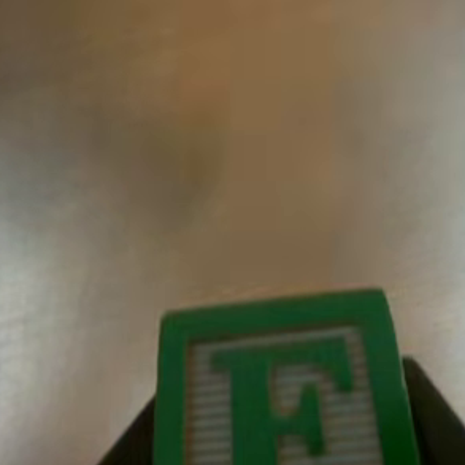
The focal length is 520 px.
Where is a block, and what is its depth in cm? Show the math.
Location: (283, 411)
Opposite edges: (157, 394), (405, 394)
Size in pixels = 405 − 157 = 248 px
Actual size ≈ 3.3 cm
Depth = focal length × actual size / size in pixels = 520 × 3.3 / 248 = 6.9 cm
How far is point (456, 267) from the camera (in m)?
0.14
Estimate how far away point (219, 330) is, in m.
0.07
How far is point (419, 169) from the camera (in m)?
0.12
